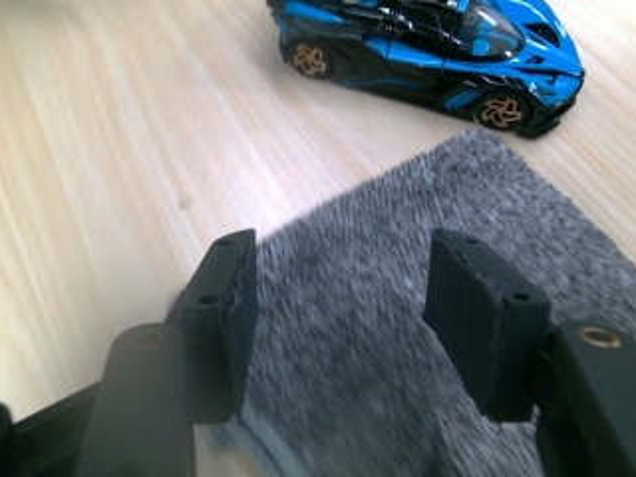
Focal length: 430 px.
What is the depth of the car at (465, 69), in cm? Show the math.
Real size: about 13.1 cm
Opposite edges: (295, 69), (583, 69)
Size in pixels = 583 - 295 = 288 px
Distance = focal length * real size / size in pixels = 430 * 13.1 / 288 = 19.6 cm
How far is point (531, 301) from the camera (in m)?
0.069
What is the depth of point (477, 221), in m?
0.173
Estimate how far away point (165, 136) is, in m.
0.196
